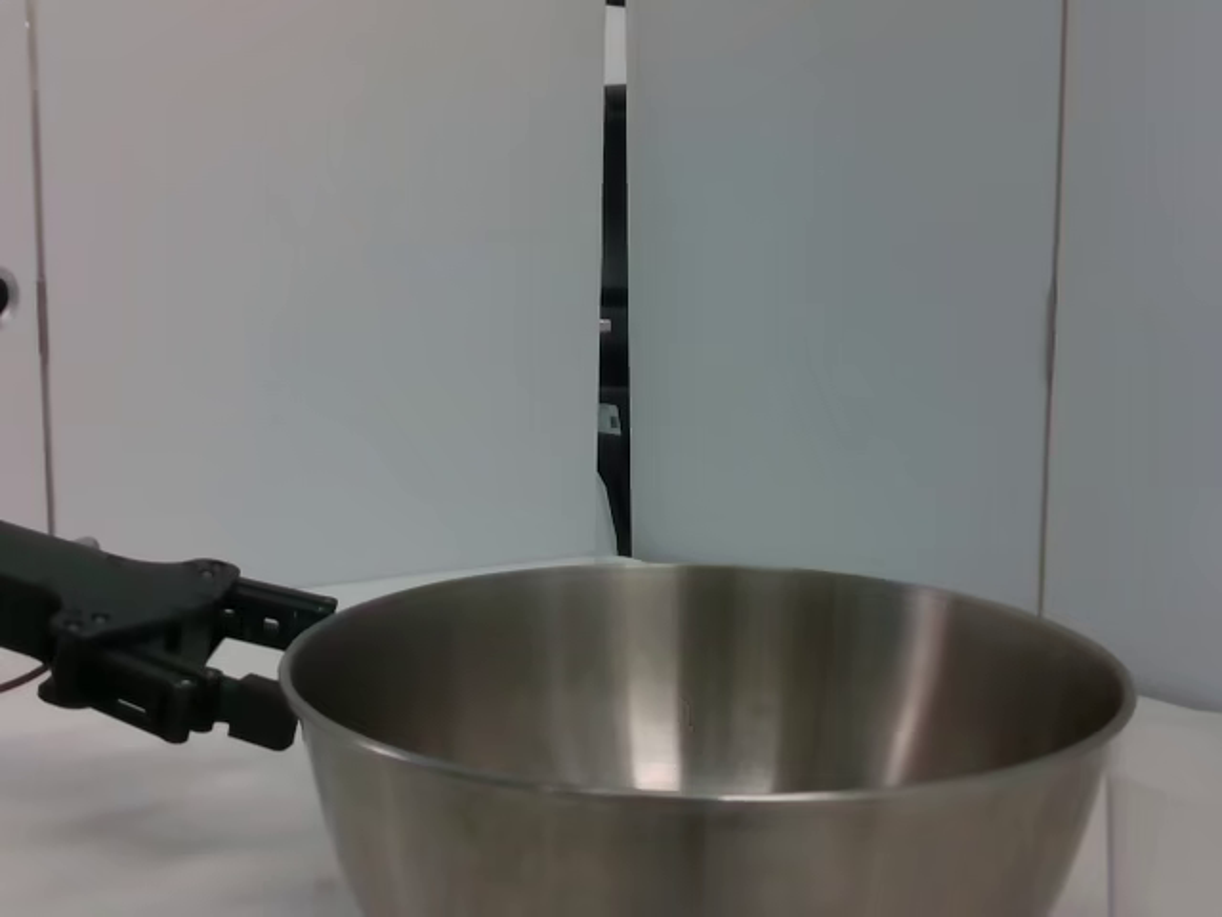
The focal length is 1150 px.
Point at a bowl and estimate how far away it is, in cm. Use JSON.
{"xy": [707, 747], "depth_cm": 39.8}
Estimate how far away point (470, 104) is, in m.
0.86
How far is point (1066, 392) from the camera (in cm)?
62.5
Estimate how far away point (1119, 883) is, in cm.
38.7
